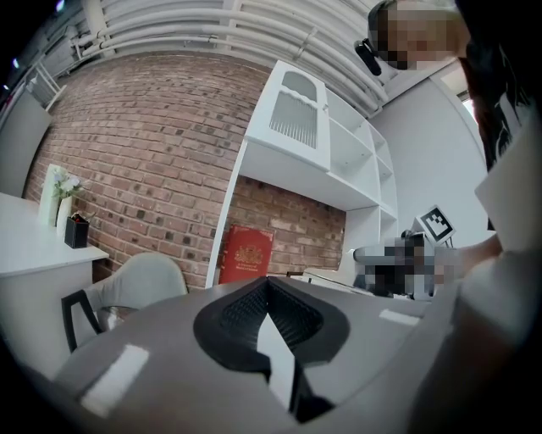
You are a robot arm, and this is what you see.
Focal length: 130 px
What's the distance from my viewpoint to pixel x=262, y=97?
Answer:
35.7cm.
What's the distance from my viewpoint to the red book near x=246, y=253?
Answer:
47.5cm.
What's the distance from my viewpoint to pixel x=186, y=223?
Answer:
52.7cm.
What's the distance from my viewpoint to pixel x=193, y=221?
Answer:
53.9cm.
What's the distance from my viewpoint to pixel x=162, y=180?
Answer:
50.2cm.
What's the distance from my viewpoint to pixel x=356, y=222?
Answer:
67.9cm.
